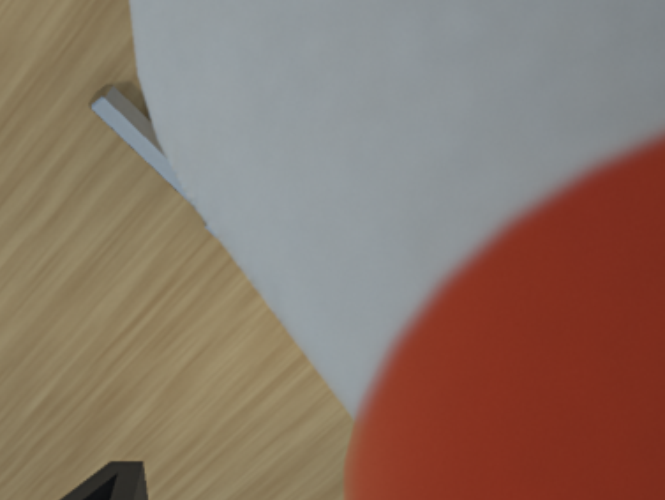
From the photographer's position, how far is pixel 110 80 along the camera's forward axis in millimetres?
190

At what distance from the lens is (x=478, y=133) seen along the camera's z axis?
0.119ft

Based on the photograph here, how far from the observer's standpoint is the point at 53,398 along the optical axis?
9.17 inches

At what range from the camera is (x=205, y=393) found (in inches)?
9.16

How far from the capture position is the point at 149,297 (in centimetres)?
21.8

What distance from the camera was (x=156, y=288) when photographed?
0.217 m

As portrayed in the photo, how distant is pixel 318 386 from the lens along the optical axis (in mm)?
232
